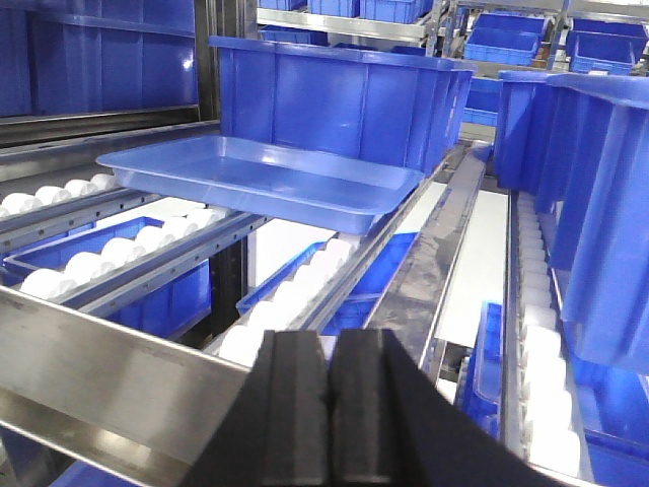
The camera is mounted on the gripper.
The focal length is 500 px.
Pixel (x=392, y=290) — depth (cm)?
35.3
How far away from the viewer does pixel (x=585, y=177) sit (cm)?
38.3
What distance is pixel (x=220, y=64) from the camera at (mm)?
788
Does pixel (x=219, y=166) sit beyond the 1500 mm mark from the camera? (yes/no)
no
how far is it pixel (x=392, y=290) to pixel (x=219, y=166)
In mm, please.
426
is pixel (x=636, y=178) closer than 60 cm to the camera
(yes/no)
yes
